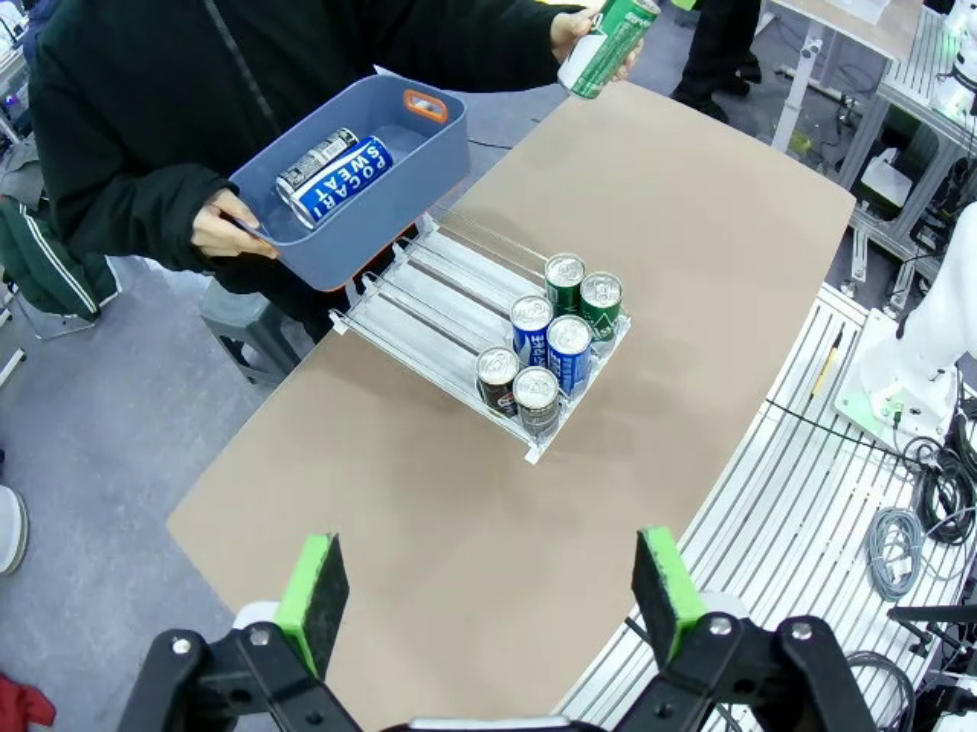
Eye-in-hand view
When shrinking the frame from the left edge only, which survives the crop longest, the blue can at (351, 174) or the black-and-silver can at (538, 389)?
the black-and-silver can
In the camera image, which one lacks the other on its left side: the black-and-silver can at (538, 389) or the blue can at (351, 174)?
the blue can
With a gradient filter shading the lower part of the frame, which of the blue can at (351, 174) or the black-and-silver can at (538, 389) receives heavier shading?
the black-and-silver can
